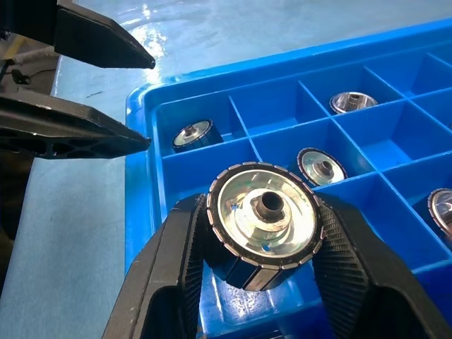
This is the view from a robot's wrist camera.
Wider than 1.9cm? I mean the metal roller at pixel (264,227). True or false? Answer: true
